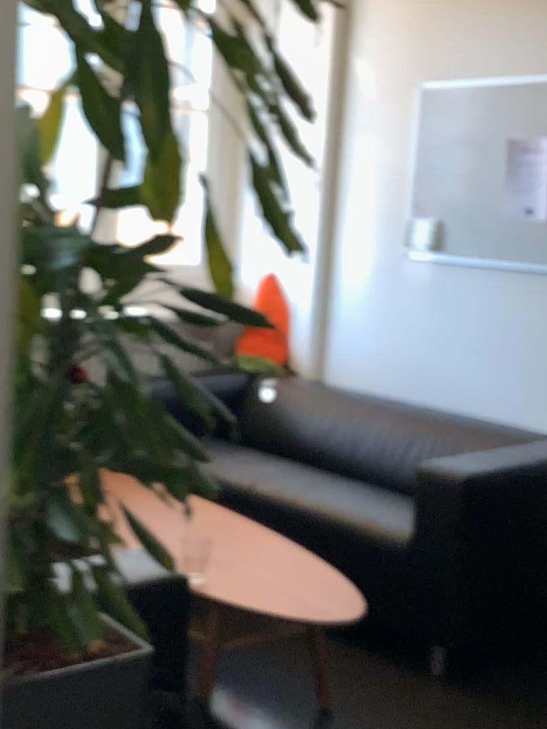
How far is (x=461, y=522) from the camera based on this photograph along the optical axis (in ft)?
11.1

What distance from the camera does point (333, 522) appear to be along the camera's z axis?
143 inches

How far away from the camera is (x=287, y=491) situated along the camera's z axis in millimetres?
3766

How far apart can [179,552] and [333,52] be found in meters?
2.59

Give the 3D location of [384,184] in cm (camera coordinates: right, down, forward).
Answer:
(46, -75, 463)

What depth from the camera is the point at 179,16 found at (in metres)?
1.60

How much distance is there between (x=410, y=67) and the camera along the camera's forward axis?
14.7 ft

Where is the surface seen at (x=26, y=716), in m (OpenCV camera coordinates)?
(-0.34, 0.49, 1.55)

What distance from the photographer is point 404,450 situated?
12.4ft

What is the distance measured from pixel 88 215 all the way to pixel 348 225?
319 cm

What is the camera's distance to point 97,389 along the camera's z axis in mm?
1440

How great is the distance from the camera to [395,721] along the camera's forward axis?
3143mm

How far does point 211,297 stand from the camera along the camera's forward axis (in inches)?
61.8

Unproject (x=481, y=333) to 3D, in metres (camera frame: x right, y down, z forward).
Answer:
(0.80, -0.12, 4.30)
